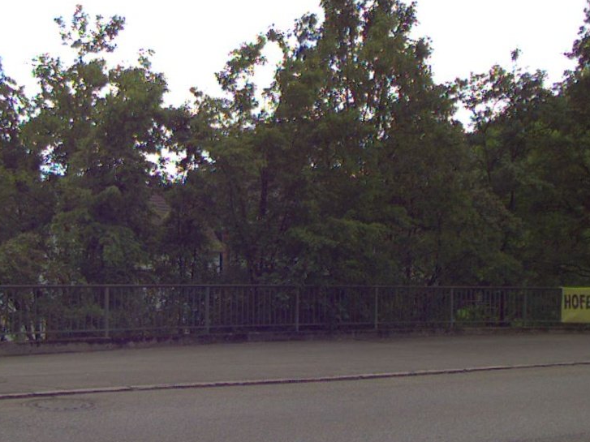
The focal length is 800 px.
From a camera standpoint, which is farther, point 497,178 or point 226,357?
point 497,178

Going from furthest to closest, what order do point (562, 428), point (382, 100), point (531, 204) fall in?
point (531, 204)
point (382, 100)
point (562, 428)

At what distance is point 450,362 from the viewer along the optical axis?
500 inches

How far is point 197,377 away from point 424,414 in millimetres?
2837

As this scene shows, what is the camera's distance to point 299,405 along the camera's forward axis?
8.40 m

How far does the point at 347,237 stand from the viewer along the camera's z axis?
20.2 metres

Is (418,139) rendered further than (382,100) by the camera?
Yes

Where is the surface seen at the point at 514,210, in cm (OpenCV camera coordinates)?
(690, -29, 2768)

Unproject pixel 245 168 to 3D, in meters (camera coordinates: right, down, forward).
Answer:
(-1.38, -1.37, 21.92)

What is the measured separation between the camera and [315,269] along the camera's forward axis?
19.1 meters

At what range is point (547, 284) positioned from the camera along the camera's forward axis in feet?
87.8

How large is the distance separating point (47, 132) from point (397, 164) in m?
9.19

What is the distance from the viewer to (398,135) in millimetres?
23596

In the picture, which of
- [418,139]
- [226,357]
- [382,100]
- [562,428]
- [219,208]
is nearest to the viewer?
[562,428]

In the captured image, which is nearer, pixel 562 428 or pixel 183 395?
pixel 562 428

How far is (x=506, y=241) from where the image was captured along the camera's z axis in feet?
93.7

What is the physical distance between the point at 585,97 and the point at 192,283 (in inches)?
556

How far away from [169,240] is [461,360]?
10.3m

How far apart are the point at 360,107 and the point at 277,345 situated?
10.6m

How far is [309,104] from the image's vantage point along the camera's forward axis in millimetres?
20176

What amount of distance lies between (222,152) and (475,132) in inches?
449

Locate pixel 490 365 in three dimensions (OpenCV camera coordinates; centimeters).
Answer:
(289, 213, 1280)

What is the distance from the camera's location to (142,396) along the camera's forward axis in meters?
8.35
